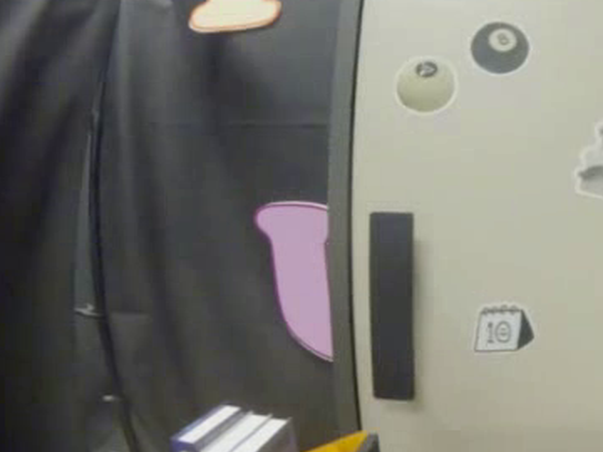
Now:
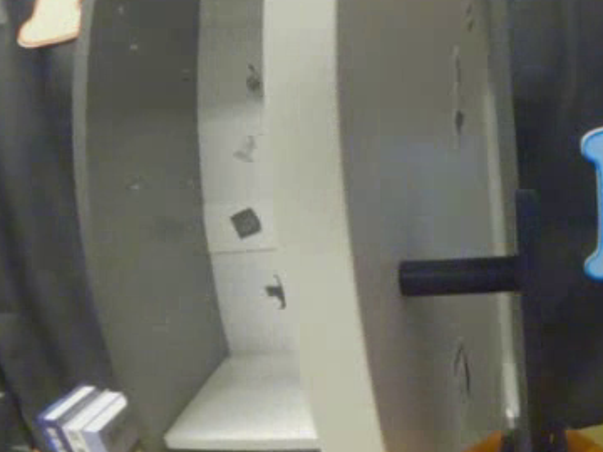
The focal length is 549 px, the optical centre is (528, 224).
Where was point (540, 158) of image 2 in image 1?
out of view
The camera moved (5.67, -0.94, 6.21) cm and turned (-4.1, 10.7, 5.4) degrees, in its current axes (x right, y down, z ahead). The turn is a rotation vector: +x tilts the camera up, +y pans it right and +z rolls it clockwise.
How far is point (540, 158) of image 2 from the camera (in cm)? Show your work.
Same point in image 1: out of view, so can't triangulate
Estimated depth ≈ 96.8 cm
